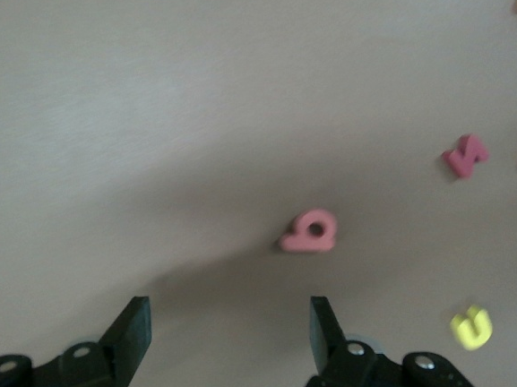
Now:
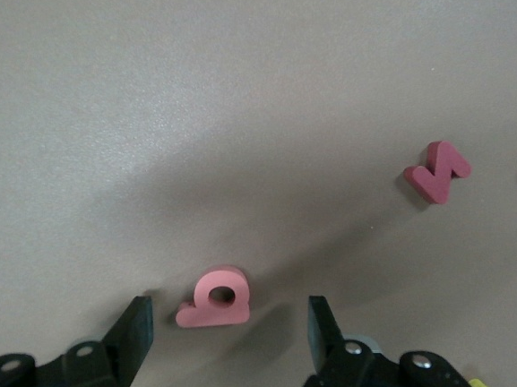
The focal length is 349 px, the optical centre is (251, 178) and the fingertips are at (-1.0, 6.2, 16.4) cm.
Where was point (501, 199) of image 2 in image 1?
[505, 180]
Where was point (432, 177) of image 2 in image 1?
[462, 160]
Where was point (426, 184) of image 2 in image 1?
[457, 165]
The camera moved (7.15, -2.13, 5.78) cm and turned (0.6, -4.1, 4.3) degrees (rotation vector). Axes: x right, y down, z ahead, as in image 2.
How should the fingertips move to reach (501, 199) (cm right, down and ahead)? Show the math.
In image 1: (505, 180)
Lens distortion: small
Without the rotation = (505, 180) rotated by (-0.6, 4.1, -4.3) degrees = (545, 163)
Parallax in x = 545 - 501 = 44 px
Pixels from centre = 545 - 251 = 294 px
Depth = (focal length × move right - pixels from centre × move ahead) / parallax = (349 × 7.15 - 294 × 5.78) / 44 = (2495.35 - 1699.32) / 44 = 796.03 / 44 = 18.1 cm
Right of the camera ≈ 13.1 cm
Down from the camera ≈ 1.1 cm
Offset = (right, down, depth) - fingertips = (13.1, 1.1, 18.1) - (-1.0, 6.2, 16.4) = (14.1, -5.1, 1.7) cm
If I closed now, would that point be between the fingertips? no
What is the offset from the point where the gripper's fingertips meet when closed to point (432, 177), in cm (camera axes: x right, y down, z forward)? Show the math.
In image 1: (462, 160)
Lens distortion: small
Without the rotation = (462, 160) rotated by (-0.6, 4.1, -4.3) degrees = (496, 145)
Parallax in x = 496 - 432 = 64 px
Pixels from centre = 496 - 251 = 245 px
Depth = (focal length × move right - pixels from centre × move ahead) / parallax = (349 × 7.15 - 245 × 5.78) / 64 = (2495.35 - 1416.1) / 64 = 1079.25 / 64 = 16.9 cm
Right of the camera = (x - centre x) × depth / focal length = (432 - 251) × 16.9 / 349 = 8.8 cm
Down from the camera = (y - centre y) × depth / focal length = (177 - 178) × 16.9 / 349 = 0.0 cm
Offset = (right, down, depth) - fingertips = (8.8, 0.0, 16.9) - (-1.0, 6.2, 16.4) = (9.8, -6.2, 0.5) cm
If I closed now, would that point be between the fingertips? no
